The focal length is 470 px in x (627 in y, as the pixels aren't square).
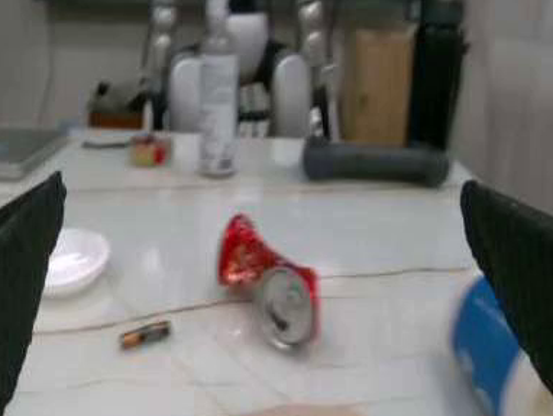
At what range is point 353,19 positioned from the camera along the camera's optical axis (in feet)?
7.659

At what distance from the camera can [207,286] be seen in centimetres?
46.2

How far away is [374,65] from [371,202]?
5.171 feet

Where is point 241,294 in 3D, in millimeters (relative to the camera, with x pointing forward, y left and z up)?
(447, 35, -61)

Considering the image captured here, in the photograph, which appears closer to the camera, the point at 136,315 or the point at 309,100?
the point at 136,315

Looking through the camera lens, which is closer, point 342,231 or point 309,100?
point 342,231

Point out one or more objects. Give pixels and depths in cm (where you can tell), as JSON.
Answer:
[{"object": "crushed red can", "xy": [261, 270]}, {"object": "small battery", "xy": [142, 337], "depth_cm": 37.6}]

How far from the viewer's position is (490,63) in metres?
1.827

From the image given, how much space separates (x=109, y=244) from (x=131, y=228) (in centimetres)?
3.9

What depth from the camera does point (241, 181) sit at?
68.7 centimetres

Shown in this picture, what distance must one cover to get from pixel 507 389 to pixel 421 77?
1.790 feet

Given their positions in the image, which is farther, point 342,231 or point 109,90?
point 109,90

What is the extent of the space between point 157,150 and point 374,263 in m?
0.365

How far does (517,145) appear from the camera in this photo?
5.435 ft

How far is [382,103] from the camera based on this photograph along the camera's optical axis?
2.172m

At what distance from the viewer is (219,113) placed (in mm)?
661

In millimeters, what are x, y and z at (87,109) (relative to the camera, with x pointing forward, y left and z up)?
(2308, 977, 383)

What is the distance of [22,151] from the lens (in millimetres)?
694
